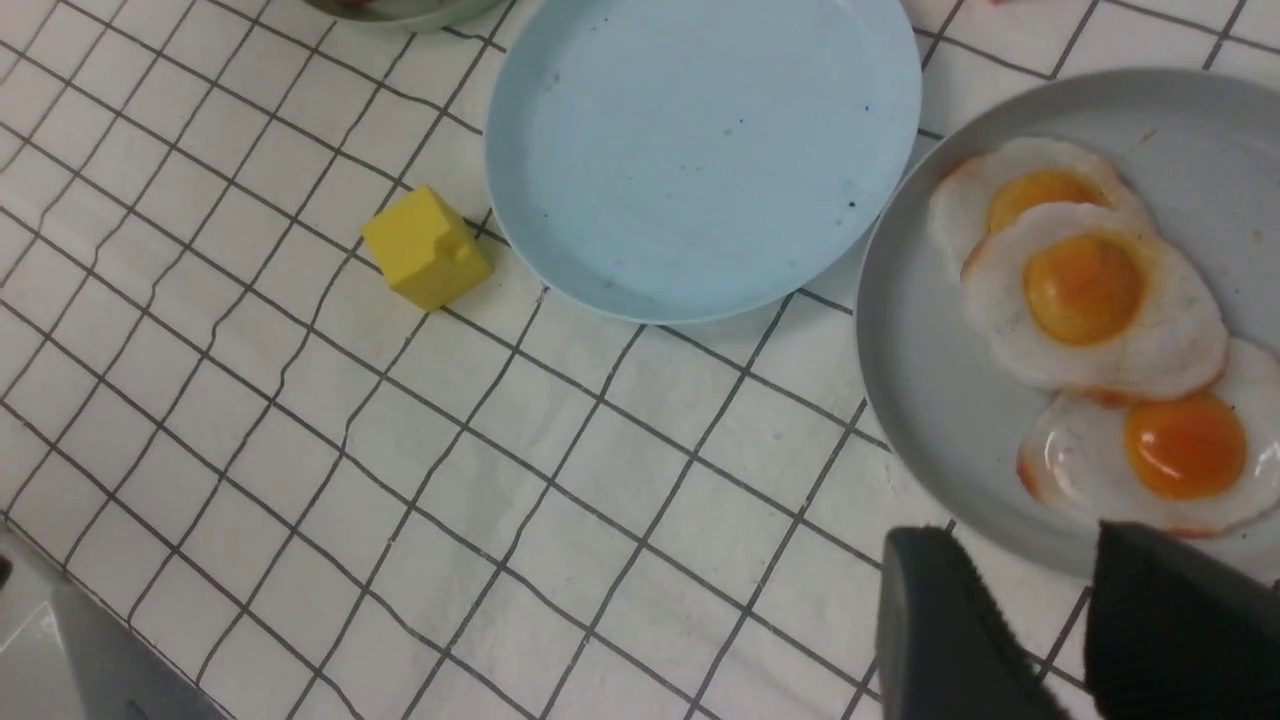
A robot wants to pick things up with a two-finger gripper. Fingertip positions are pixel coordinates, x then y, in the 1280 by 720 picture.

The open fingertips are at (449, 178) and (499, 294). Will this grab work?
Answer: Yes

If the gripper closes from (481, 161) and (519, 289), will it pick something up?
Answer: No

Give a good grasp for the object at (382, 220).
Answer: [[386, 291], [494, 219]]

